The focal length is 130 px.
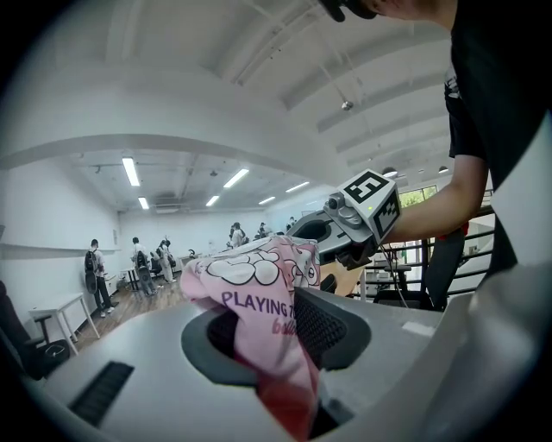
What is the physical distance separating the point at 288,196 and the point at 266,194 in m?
0.956

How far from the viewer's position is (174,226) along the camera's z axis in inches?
188.16

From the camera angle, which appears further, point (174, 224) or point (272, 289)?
point (174, 224)

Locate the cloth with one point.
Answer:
[260,298]

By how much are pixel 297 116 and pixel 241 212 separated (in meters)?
4.691

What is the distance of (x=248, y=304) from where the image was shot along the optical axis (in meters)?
0.077

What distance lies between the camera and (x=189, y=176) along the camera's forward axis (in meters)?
3.539

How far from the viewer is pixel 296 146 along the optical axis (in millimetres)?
2262

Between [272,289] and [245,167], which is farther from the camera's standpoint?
[245,167]

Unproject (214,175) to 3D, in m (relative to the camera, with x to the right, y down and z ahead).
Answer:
(-1.571, -1.202, 3.083)

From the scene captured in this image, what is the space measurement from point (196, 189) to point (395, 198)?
553.4 cm

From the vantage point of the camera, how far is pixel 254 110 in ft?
5.198

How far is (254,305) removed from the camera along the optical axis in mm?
78

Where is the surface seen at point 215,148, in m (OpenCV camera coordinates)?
(-0.649, -0.793, 1.230)

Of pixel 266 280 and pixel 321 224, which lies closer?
pixel 266 280

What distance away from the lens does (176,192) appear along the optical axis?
4.186 metres

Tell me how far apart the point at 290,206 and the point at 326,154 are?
2.683 m

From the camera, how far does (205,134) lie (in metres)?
1.085
